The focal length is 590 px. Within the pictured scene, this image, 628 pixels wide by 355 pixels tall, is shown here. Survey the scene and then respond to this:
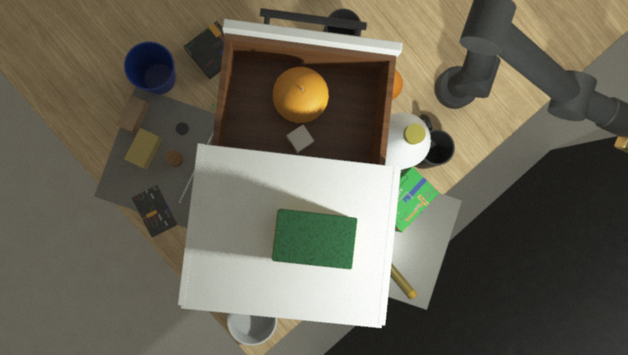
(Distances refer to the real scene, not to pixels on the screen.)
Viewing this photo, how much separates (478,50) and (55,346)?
1765 mm

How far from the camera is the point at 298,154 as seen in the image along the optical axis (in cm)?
81.5

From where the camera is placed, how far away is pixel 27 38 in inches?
44.38

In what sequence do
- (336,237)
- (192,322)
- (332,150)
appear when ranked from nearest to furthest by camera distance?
(336,237)
(332,150)
(192,322)

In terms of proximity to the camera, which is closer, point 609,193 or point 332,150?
point 332,150

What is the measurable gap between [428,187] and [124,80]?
60.8cm

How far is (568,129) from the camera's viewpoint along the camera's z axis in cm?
219.3

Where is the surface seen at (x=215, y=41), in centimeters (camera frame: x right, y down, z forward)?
(-18.8, -25.8, 112.7)

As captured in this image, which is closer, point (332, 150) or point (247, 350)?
point (332, 150)

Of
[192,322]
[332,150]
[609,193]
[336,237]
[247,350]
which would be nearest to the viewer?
[336,237]

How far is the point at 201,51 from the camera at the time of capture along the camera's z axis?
1.124 meters

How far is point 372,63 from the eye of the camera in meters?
0.773

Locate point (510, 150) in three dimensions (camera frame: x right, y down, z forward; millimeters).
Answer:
(719, -99, 2171)

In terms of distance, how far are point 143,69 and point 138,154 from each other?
0.533ft

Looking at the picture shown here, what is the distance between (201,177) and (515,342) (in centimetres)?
77.4

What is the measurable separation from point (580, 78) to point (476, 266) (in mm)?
838

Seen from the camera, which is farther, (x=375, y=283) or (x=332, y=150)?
(x=332, y=150)

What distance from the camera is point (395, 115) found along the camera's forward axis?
92.9cm

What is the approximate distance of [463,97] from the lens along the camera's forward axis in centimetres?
115.5

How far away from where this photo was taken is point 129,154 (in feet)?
3.584

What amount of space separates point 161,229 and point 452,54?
66.8cm

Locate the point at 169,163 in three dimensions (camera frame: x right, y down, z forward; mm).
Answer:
(-268, -25, 1103)

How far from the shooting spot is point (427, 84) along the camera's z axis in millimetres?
1186
